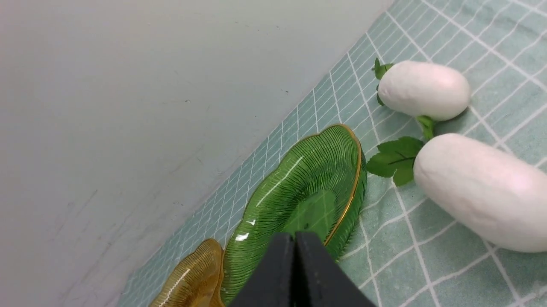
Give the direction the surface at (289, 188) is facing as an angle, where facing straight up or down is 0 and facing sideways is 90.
approx. 59°
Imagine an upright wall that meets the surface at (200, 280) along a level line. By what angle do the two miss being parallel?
approx. 49°
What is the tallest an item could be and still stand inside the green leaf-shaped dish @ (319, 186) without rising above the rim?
approx. 3.8cm
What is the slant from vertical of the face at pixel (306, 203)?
approx. 90°
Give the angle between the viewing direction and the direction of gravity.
approx. 72°
